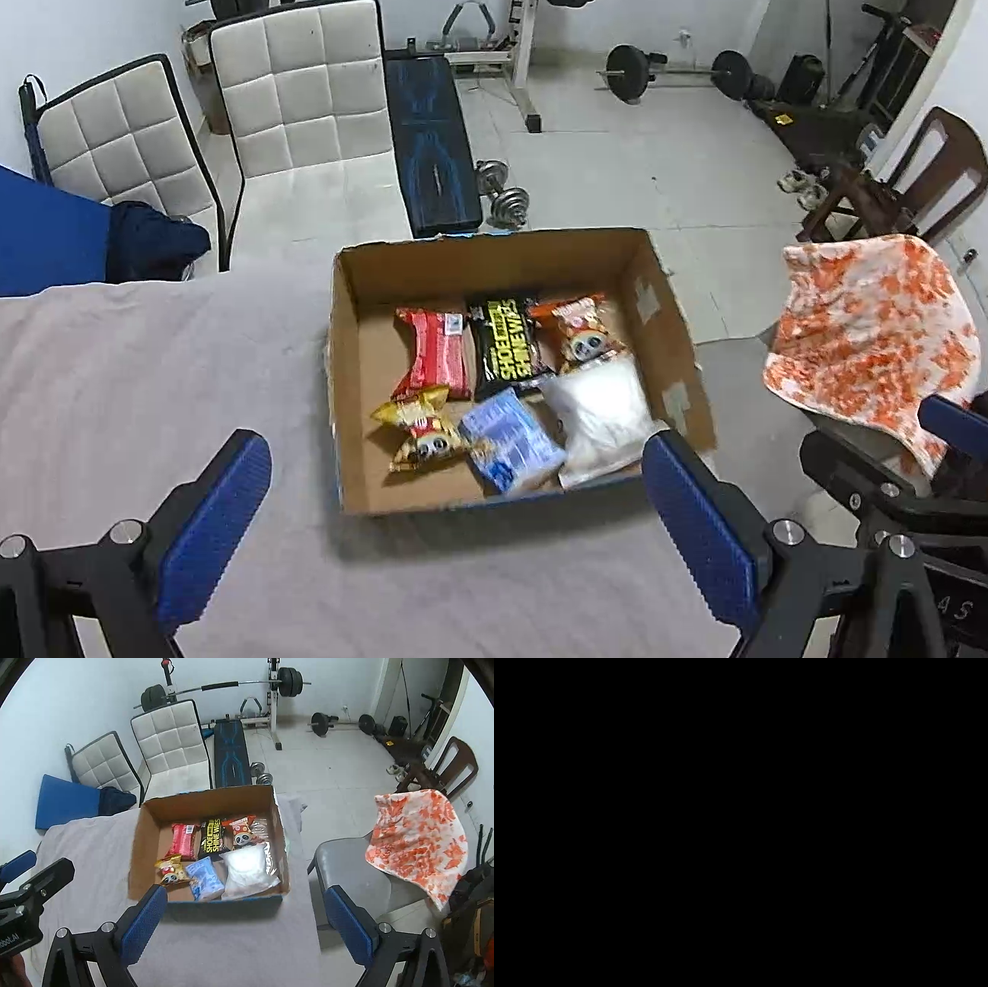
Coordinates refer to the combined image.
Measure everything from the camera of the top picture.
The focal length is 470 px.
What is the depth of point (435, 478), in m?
0.427
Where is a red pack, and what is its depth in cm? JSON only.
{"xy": [434, 353], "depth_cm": 46.4}
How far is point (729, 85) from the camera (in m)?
2.063
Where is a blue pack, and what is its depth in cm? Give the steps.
Position in the image: (512, 452)
Edges: (475, 473), (539, 420)
Size in pixels = √((539 - 475)² + (473 - 420)²) = 83 px
Actual size ≈ 7.8 cm
Depth = focal length × actual size / size in pixels = 470 × 7.8 / 83 = 44.2 cm
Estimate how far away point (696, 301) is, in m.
1.367
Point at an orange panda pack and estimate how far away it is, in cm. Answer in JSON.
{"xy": [577, 331], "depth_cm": 46.5}
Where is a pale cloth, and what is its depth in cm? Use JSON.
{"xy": [109, 390], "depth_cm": 45.4}
